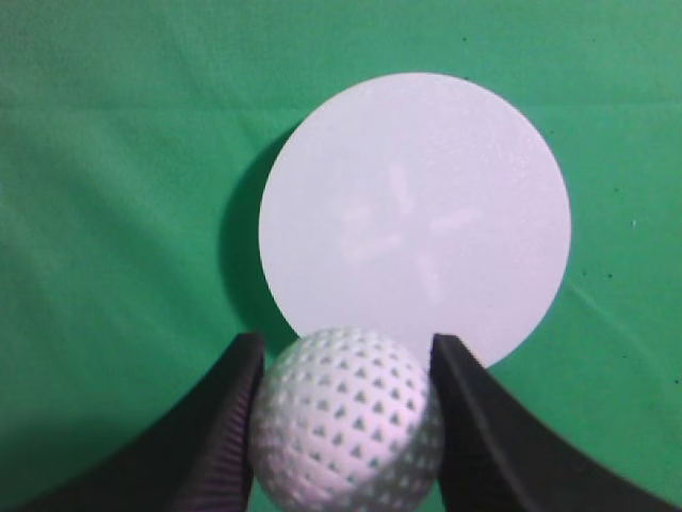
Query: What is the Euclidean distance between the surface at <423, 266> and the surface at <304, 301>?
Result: 49 mm
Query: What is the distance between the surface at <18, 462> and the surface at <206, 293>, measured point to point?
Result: 116 mm
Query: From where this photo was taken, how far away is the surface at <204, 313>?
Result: 224 mm
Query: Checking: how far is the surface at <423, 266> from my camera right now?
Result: 207 mm
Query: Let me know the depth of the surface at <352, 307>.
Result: 208 mm
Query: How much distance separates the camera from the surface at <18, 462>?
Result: 235 mm
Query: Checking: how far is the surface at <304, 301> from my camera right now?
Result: 208 mm
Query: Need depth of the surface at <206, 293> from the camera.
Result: 223 mm
